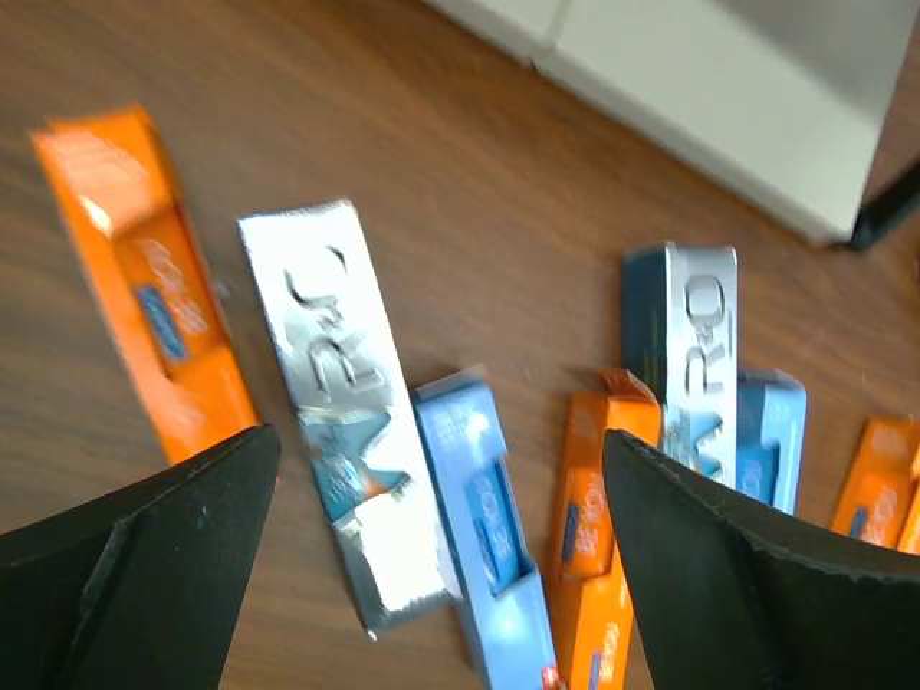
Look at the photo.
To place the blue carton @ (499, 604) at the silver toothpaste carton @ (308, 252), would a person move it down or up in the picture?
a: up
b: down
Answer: a
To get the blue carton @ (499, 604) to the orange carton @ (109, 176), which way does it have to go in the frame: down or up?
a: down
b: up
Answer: b
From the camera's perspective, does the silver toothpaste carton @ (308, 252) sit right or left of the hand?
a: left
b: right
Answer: a
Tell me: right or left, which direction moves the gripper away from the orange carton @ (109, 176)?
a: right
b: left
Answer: a
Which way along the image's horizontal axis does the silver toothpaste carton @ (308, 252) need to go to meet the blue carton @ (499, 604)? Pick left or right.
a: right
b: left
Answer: a
